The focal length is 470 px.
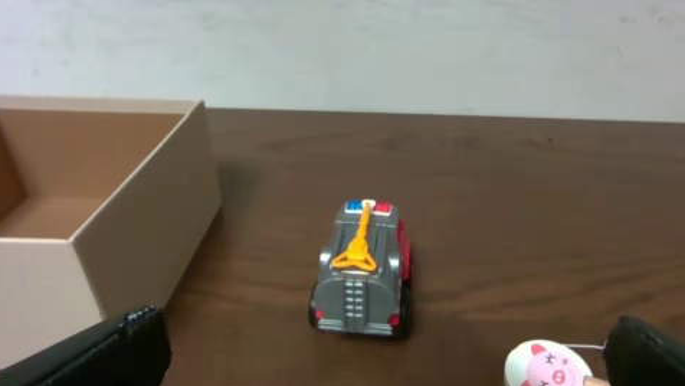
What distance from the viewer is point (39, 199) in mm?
455

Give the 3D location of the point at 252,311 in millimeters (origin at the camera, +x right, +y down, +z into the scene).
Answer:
(-61, 82, 332)

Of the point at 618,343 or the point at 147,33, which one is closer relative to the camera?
the point at 618,343

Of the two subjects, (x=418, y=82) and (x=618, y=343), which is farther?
(x=418, y=82)

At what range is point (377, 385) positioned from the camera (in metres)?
0.277

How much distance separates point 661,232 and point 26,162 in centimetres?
56.5

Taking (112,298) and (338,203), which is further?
(338,203)

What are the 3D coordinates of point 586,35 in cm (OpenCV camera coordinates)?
(29.8, -19.2, 53.7)

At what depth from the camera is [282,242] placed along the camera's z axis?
395 mm

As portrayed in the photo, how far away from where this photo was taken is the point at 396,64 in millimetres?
583

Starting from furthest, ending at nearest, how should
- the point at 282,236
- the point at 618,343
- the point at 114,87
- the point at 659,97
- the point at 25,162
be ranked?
the point at 114,87
the point at 659,97
the point at 25,162
the point at 282,236
the point at 618,343

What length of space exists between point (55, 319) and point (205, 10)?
1.346 feet

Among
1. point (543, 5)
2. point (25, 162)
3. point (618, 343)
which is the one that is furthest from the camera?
point (543, 5)

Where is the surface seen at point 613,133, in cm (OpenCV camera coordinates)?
(34.2, -7.5, 55.6)

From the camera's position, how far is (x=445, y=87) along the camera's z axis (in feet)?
1.945

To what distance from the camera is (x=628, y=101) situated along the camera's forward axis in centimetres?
57.4

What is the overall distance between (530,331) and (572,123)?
0.379 meters

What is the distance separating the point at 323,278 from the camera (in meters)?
0.286

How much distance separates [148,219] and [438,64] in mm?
402

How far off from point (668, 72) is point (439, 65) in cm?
29.1

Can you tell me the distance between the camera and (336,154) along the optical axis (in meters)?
0.525

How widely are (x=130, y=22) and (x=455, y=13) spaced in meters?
0.394

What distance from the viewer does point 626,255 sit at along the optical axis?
362 millimetres
